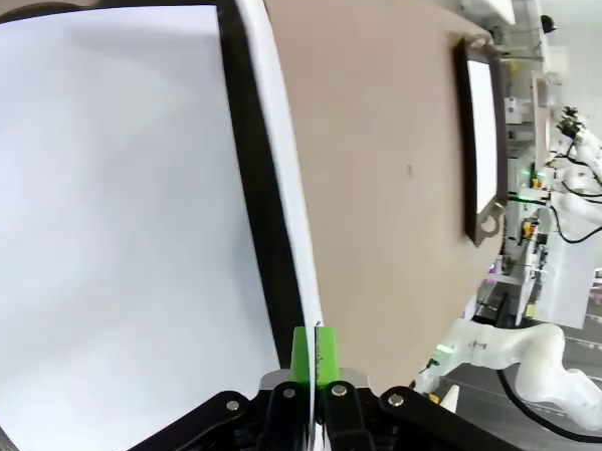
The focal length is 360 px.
Q1. Given the spot at pixel x=511, y=215 and the spot at pixel x=429, y=99, return the one closer to the camera.
A1. spot at pixel x=429, y=99

Q2. is the spot at pixel x=526, y=430 further away than 500 cm from cam
A2. No.

Q3. How far away does the spot at pixel x=364, y=72 sit from the point where this was shot in cm? Leave out the unit.
A3. 35.0

